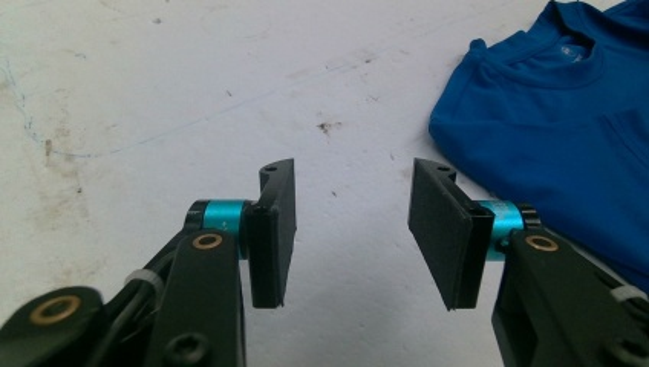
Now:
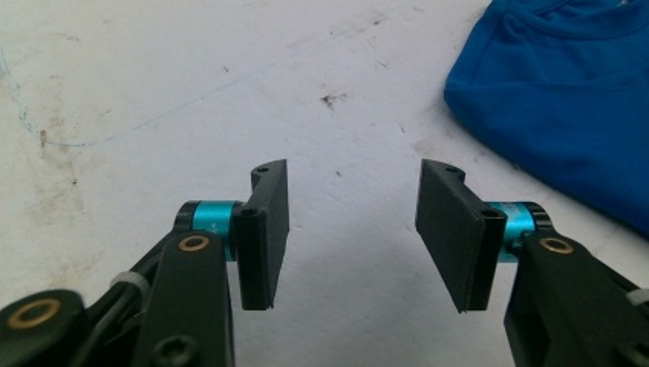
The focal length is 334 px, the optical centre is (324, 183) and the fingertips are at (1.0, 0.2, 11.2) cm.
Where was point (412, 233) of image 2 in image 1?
[400, 249]
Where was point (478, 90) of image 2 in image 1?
[458, 126]
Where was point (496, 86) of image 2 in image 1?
[474, 123]
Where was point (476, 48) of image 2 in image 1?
[456, 89]
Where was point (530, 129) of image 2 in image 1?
[503, 161]
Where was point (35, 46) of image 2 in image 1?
[42, 60]
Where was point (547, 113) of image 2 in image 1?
[517, 149]
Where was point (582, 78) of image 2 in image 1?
[545, 121]
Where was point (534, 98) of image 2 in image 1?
[507, 135]
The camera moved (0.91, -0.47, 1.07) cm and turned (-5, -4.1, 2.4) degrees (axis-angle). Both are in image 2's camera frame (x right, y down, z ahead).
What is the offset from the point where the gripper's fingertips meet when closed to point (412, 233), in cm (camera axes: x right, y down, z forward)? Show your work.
Match in image 1: (400, 249)
Lens distortion: small
Corrected for the turn = (400, 249) rotated by (5, 4.1, -2.4) degrees = (427, 216)
Disparity in y = 216 - 233 = -17 px
Pixels from centre = 216 - 183 = 33 px
Depth = (focal length · move down - pixels from centre · move ahead) / disparity = (334 · (-0.47) - 33 · 1.07) / (-17) = (-156.98 - 35.31) / (-17) = -192.29 / (-17) = 11.3 cm
Right of the camera = (x - centre x) · depth / focal length = (412 - 324) · 11.3 / 334 = 3.0 cm
Down from the camera = (y - centre y) · depth / focal length = (233 - 183) · 11.3 / 334 = 1.7 cm
Offset = (right, down, depth) - fingertips = (3.0, 1.7, 11.3) - (1.0, 0.2, 11.2) = (2.0, 1.5, 0.1) cm
Between the fingers? maybe
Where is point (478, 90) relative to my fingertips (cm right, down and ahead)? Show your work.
Match in image 1: (458, 126)
Lens distortion: small
Corrected for the turn = (458, 126) rotated by (5, 4.1, -2.4) degrees = (486, 87)
Disparity in x = 486 - 478 = 8 px, too small to triangulate
Estimated depth ≈ 14.6 cm
Right of the camera = (x - centre x) · depth / focal length = (478 - 324) · 14.6 / 334 = 6.7 cm
Down from the camera = (y - centre y) · depth / focal length = (90 - 183) · 14.6 / 334 = -4.1 cm
Offset = (right, down, depth) - fingertips = (6.7, -4.1, 14.6) - (1.0, 0.2, 11.2) = (5.7, -4.3, 3.4) cm
Between the fingers? no
